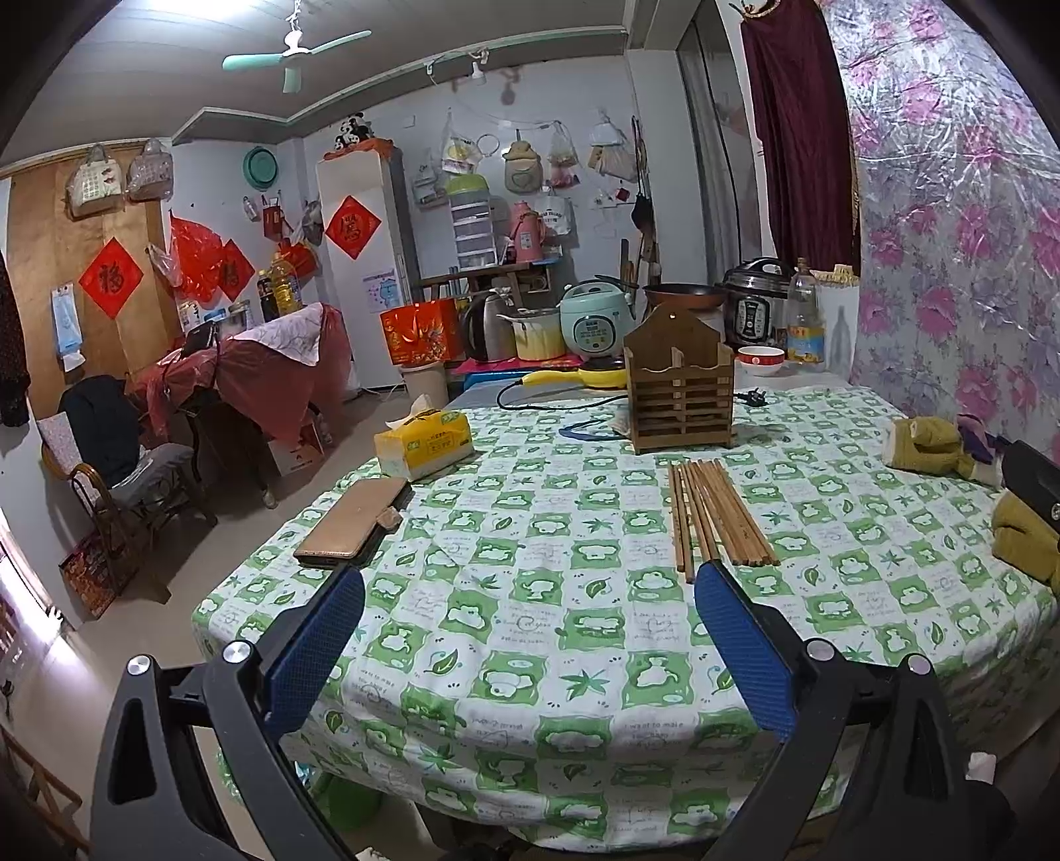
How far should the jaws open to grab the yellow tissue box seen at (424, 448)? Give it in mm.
Around 84 mm across.
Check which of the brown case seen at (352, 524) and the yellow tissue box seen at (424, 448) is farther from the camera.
The yellow tissue box is the more distant one.
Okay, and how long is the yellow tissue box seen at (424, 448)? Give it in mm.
My estimate is 143 mm.
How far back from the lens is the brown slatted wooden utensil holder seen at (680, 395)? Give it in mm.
It's 515 mm away.
